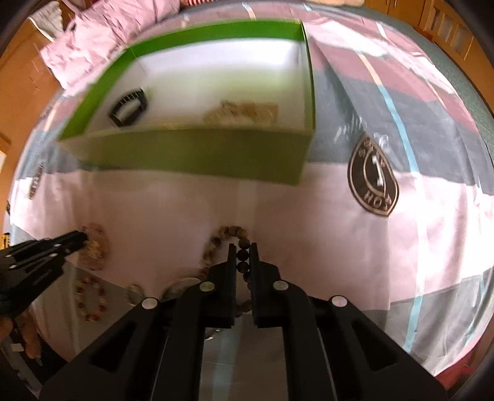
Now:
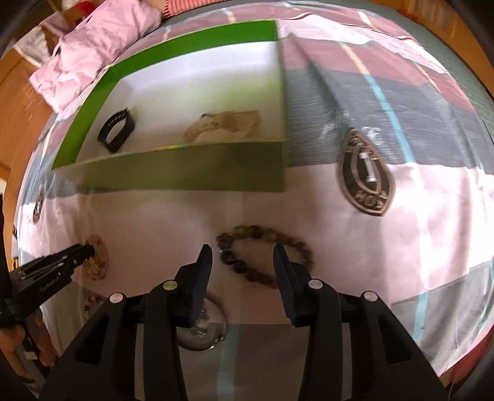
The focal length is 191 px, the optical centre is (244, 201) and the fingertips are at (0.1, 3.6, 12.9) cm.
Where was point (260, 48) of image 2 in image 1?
[283, 45]
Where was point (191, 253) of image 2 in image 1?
[197, 242]
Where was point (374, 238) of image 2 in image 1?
[378, 237]
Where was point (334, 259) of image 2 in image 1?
[340, 253]
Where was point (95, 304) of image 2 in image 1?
[90, 286]
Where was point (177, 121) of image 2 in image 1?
[194, 106]
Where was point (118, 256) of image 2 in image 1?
[118, 239]
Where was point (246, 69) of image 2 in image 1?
[267, 64]
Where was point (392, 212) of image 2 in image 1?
[395, 217]
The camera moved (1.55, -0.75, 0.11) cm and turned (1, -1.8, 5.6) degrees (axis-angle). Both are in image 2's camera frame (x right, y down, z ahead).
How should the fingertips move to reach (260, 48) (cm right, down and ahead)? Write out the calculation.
Same point in image 1: (283, 45)
Lens distortion: too large to triangulate
Depth ≈ 19.1 cm
Right of the camera ≈ 2.1 cm
Down from the camera ≈ -20.3 cm
Offset = (right, down, depth) - fingertips = (2.1, -20.3, 19.1) - (0.1, 3.6, 12.9) = (2.0, -23.9, 6.2) cm
Between the fingers? no
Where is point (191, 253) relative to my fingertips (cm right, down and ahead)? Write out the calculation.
Same point in image 1: (197, 242)
Lens distortion: too large to triangulate
Depth ≈ 15.2 cm
Right of the camera ≈ -4.4 cm
Down from the camera ≈ 4.4 cm
Offset = (right, down, depth) - fingertips = (-4.4, 4.4, 15.2) - (0.1, 3.6, 12.9) = (-4.5, 0.8, 2.3) cm
Between the fingers? no
